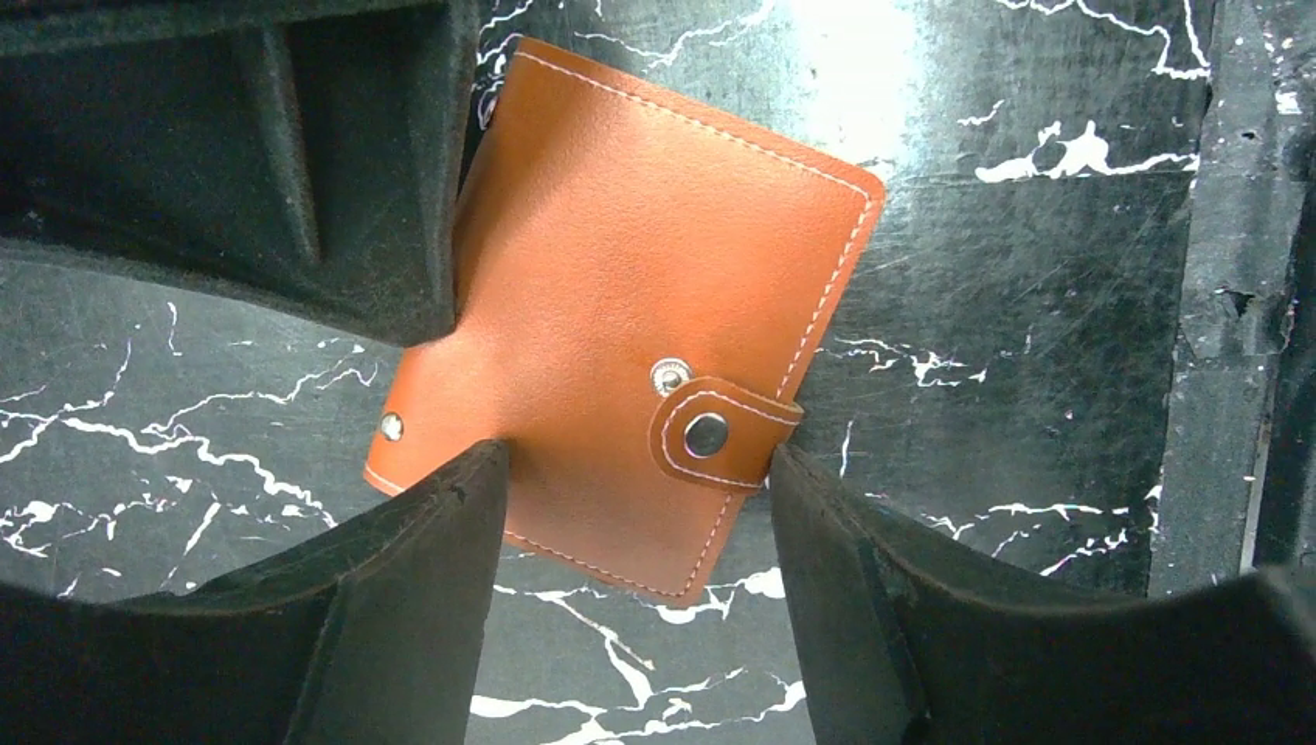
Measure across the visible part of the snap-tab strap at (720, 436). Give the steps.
Physical size ≈ 2.3 cm
Edge pixels: (704, 484), (737, 387)
Size in pixels = √((737 - 704)² + (484 - 387)²) = 102 px
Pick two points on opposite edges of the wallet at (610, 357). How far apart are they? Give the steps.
Physical size ≈ 10.6 cm
Edge pixels: (536, 552), (707, 105)
Size in pixels = √((707 - 536)² + (552 - 105)²) = 479 px
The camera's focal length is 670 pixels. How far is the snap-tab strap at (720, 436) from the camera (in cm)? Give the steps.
Depth = focal length · physical size / size in pixels = 670 · 2.3 / 102 = 15.1 cm
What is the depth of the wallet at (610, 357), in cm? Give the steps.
Depth = focal length · physical size / size in pixels = 670 · 10.6 / 479 = 14.8 cm
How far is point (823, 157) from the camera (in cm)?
13.6
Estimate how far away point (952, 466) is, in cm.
15.7
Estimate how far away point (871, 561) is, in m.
0.084
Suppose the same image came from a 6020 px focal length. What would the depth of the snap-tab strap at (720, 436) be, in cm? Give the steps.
Depth = focal length · physical size / size in pixels = 6020 · 2.3 / 102 = 135.7 cm
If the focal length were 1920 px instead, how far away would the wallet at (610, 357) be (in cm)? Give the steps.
Depth = focal length · physical size / size in pixels = 1920 · 10.6 / 479 = 42.5 cm
